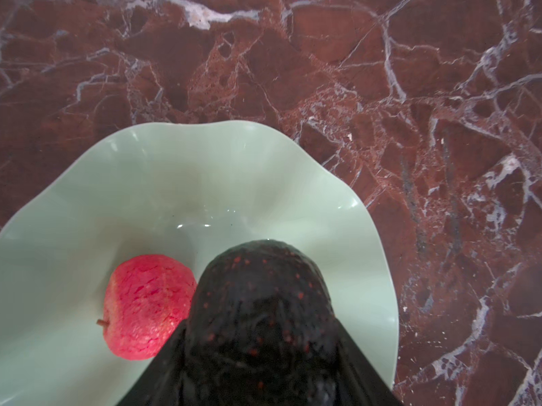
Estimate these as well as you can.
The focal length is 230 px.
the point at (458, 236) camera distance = 0.237 m.
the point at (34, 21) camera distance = 0.166 m.
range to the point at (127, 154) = 0.121 m.
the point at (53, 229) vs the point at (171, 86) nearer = The point at (53, 229).
